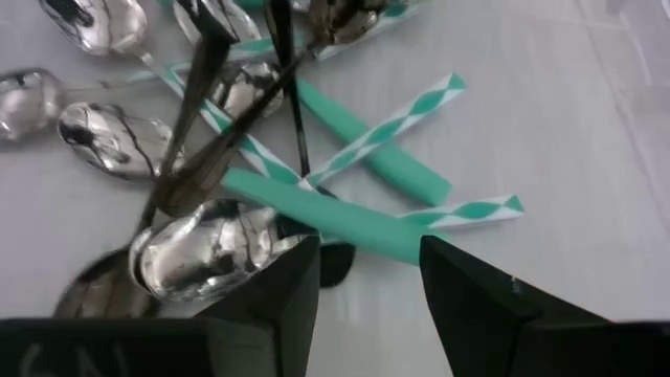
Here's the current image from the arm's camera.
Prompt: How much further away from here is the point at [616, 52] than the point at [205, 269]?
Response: 0.122 m.

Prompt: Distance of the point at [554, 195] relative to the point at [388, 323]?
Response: 0.133 m.

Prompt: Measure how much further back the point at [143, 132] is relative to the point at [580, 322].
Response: 0.107 m.

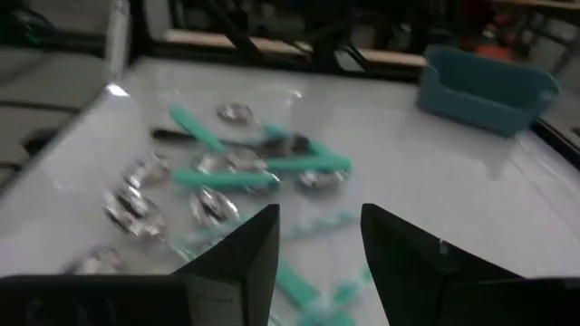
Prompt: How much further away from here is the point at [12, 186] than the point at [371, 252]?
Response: 0.198 m.

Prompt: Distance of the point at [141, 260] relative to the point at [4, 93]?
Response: 2.394 m.

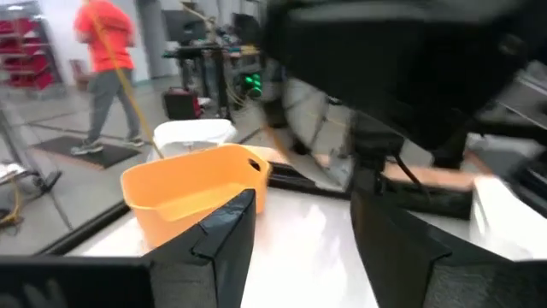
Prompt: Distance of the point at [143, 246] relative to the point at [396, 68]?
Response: 0.407 m.

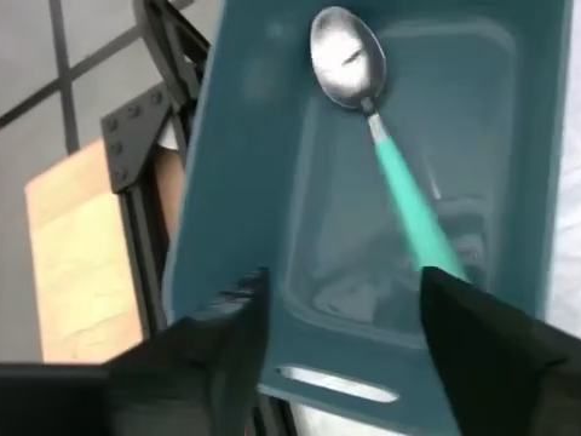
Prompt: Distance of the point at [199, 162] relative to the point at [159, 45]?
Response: 0.121 m.

